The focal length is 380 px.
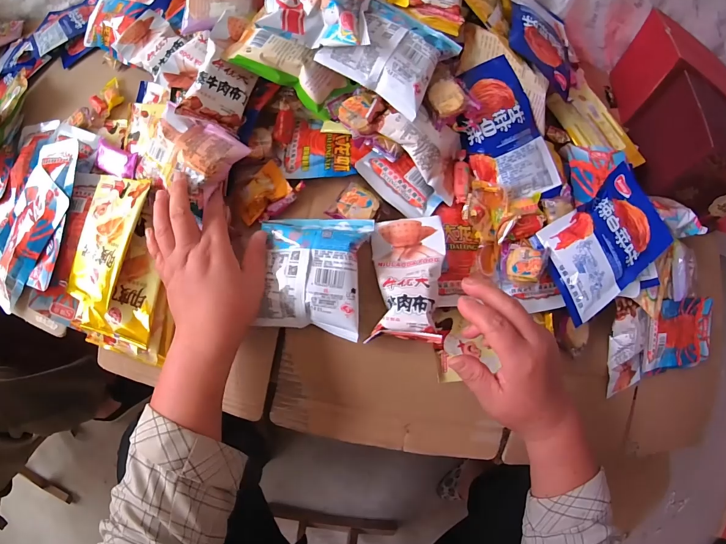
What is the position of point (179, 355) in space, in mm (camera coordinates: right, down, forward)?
(-157, 78, 298)

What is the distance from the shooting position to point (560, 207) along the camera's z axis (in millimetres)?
392

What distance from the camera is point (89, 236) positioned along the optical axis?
0.353 meters

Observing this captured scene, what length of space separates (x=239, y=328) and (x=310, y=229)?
0.121 m

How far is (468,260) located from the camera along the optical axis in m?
0.399

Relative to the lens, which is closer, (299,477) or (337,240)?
(337,240)

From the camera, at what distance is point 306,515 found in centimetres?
73.8

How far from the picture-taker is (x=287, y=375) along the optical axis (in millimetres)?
384

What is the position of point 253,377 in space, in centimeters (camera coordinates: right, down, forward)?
(-11.3, 11.6, 38.4)

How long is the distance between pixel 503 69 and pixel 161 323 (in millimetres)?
485

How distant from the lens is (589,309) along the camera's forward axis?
37.3 cm

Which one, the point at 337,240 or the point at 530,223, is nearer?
the point at 337,240

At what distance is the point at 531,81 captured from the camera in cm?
37.6

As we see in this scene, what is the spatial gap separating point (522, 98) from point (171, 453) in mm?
508

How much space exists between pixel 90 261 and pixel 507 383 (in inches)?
17.50

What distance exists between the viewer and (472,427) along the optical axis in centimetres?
39.7

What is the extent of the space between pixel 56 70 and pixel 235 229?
1.645ft

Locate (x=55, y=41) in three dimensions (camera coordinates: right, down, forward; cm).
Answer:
(-52.1, -41.1, 40.1)

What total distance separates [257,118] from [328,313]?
236mm

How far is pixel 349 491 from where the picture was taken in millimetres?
770
